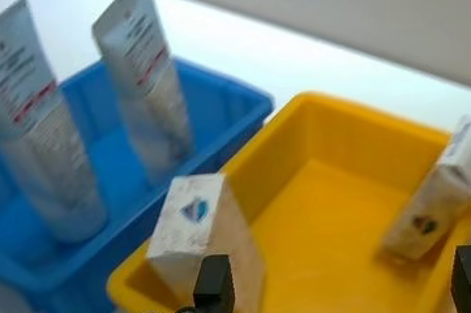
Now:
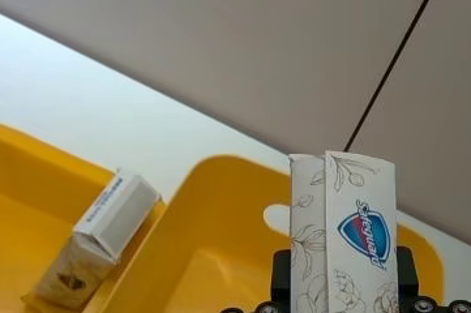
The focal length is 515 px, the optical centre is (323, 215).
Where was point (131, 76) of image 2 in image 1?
[422, 73]
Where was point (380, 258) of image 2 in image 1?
moved
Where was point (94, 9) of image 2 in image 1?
[393, 15]
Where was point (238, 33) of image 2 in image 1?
out of view
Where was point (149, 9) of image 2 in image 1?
[446, 1]
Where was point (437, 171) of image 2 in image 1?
out of view
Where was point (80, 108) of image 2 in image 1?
[386, 101]
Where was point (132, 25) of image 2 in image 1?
[428, 21]
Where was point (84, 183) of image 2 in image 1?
[418, 144]
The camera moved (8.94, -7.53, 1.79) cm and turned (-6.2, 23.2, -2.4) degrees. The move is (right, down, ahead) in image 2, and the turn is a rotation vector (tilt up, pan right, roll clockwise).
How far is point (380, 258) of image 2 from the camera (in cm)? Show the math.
Same point in image 1: it moved, so can't triangulate
Depth ≈ 15.4 cm
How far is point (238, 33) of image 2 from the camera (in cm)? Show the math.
Same point in image 1: out of view, so can't triangulate
Depth ≈ 46.5 cm
